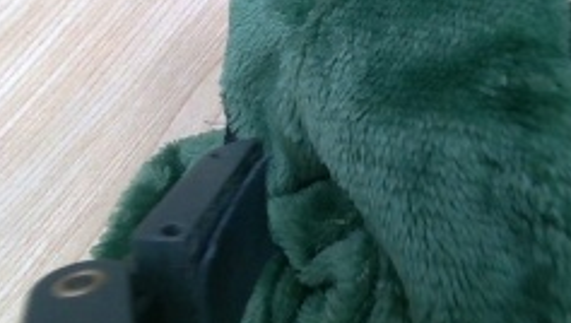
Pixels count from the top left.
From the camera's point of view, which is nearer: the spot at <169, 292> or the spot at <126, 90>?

the spot at <169, 292>

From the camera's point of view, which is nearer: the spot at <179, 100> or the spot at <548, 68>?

the spot at <548, 68>

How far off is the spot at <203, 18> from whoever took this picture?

19.9 centimeters

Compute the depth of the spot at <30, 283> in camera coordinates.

18.6 centimeters

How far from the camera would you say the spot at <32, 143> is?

19.9 centimeters

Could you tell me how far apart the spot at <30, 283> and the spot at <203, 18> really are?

10.7 centimeters

